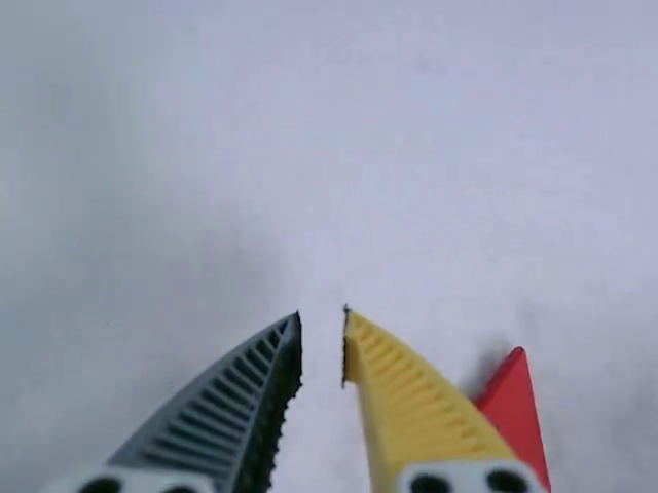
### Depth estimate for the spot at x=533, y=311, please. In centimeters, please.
17.3 centimeters or so.

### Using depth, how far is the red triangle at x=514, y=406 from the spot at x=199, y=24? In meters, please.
It's about 0.195 meters.

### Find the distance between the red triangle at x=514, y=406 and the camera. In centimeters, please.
About 15.5 centimeters from the camera.

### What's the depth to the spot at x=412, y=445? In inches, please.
It's about 3.4 inches away.

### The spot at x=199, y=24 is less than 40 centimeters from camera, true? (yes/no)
Yes

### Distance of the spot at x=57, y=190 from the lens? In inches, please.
7.1 inches.

